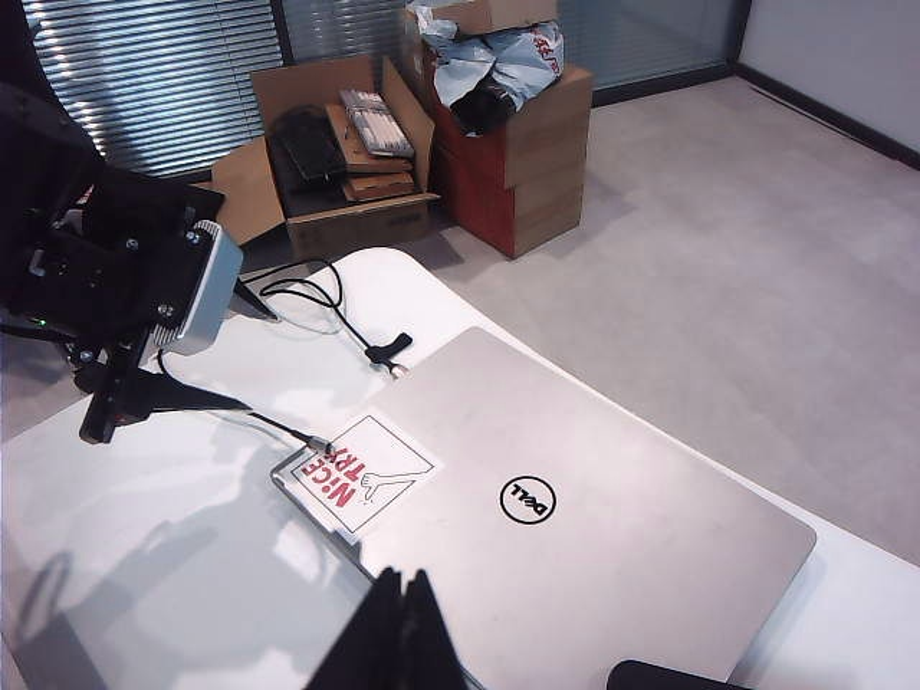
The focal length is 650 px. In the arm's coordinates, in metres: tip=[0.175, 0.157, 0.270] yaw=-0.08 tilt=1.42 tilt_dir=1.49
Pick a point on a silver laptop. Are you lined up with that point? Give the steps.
Silver laptop: at (580, 545)
Going straight down, the gripper lands: below the image
Error right in the image ≈ 0.083 m
Error up in the image ≈ 0.202 m
Image right, in the arm's axes = (cos(yaw), sin(yaw)) = (cos(-0.08), sin(-0.08)) = (0.997, -0.080)
Image up, in the arm's axes = (-sin(yaw), cos(yaw)) = (0.080, 0.997)
Move = error right * image right + error up * image up = 0.083 * (0.997, -0.080) + 0.202 * (0.080, 0.997) = (0.099, 0.195) m
Goal = tip + move = (0.175, 0.157) + (0.099, 0.195) = (0.274, 0.352) m
Distance to move = sqrt(0.099^2 + 0.195^2) = 0.219 m
Lined up (within 0.02 m)? 0.219 >= 0.02, so no
